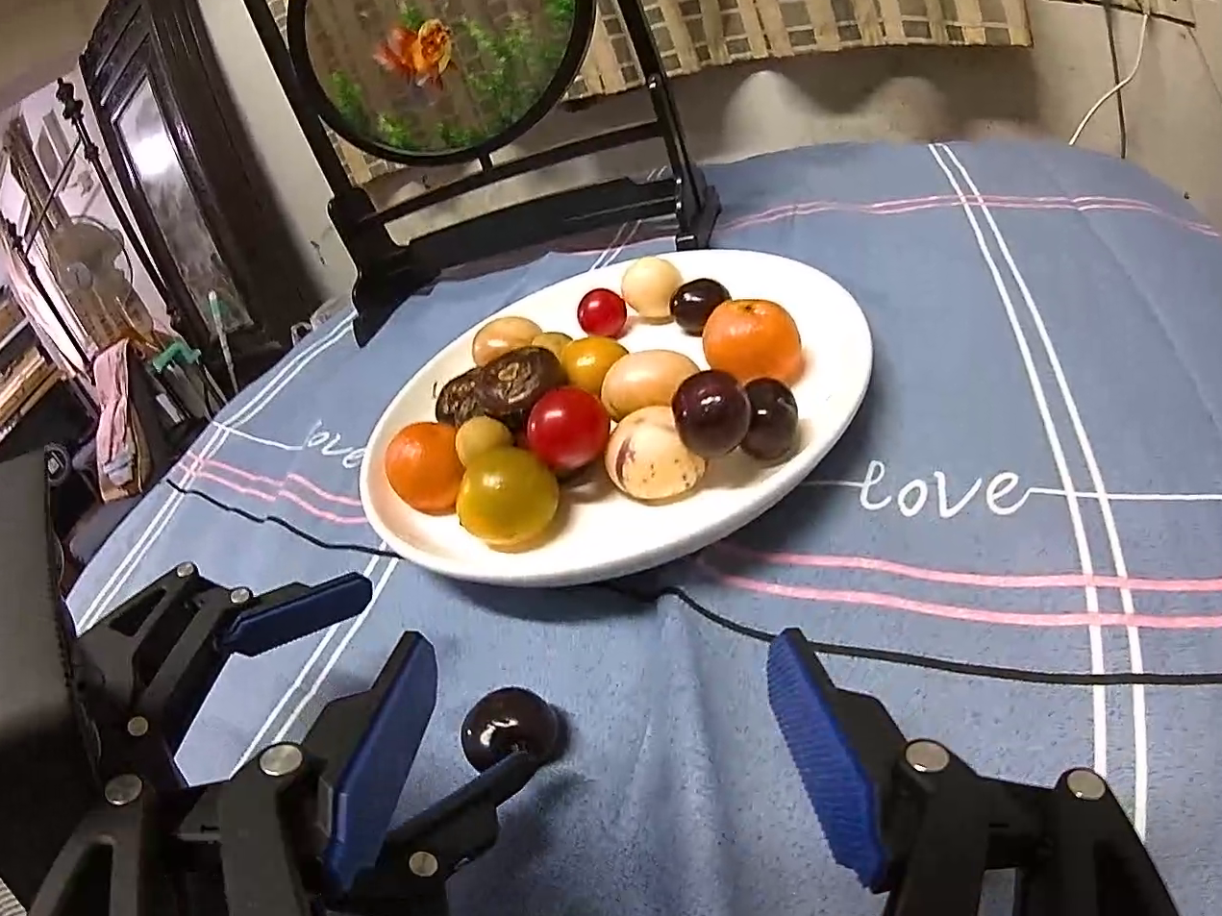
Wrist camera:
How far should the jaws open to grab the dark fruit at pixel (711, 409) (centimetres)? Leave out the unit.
2.7
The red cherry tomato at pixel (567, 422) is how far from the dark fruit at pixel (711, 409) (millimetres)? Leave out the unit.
56
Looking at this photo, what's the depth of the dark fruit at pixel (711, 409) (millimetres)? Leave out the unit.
205
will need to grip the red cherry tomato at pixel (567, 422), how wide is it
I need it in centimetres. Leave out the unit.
3.3
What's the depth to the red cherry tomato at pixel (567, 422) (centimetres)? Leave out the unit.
22.7
